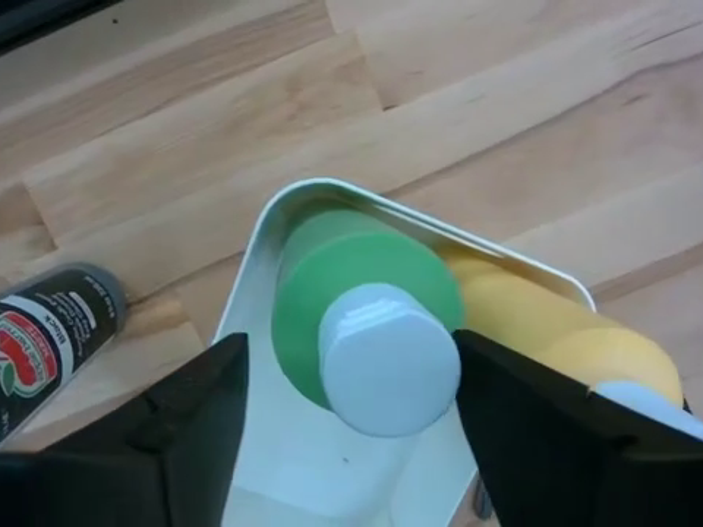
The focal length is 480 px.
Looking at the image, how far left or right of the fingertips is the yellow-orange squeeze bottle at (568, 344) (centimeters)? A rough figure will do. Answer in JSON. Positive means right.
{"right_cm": 6}
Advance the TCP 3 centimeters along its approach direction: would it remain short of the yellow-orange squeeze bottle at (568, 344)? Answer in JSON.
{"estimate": false}
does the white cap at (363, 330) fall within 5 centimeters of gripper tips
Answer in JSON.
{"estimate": true}
